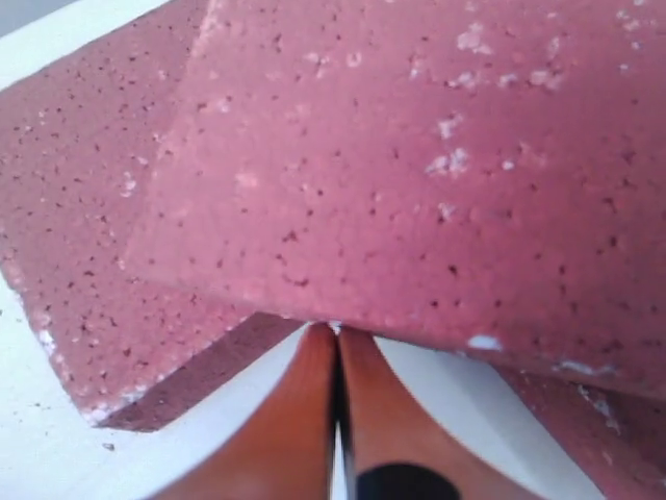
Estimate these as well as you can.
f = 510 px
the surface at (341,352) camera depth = 0.100 m
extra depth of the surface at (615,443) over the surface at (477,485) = 0.079 m
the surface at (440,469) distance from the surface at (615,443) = 0.102 m
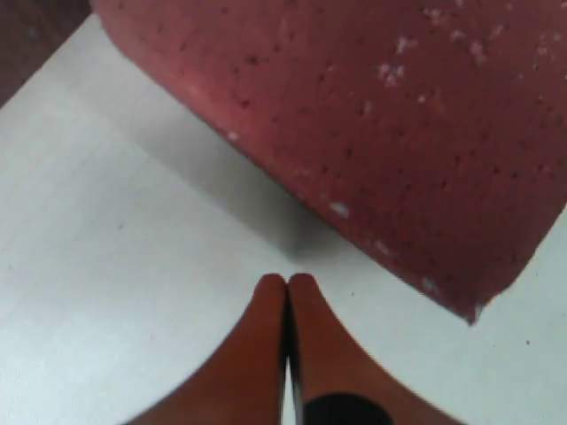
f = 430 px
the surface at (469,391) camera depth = 0.178 m
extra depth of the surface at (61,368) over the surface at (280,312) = 0.042 m
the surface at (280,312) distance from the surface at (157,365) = 0.071 m
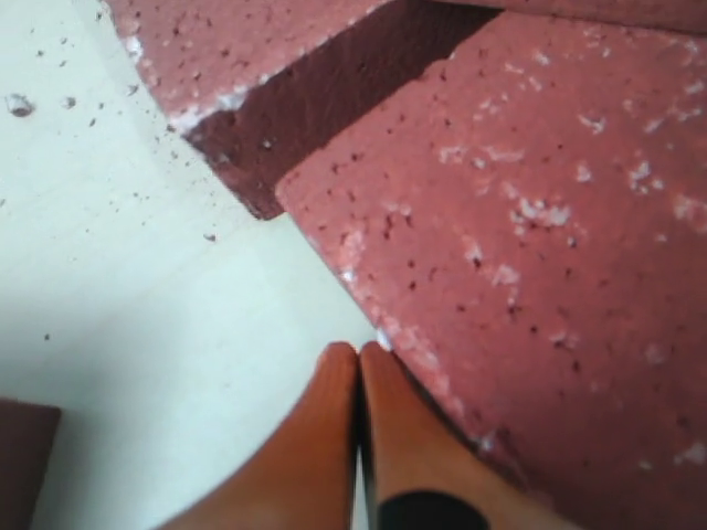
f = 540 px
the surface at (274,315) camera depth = 0.150 m
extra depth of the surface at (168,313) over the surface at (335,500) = 0.093 m
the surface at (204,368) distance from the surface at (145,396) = 0.018 m
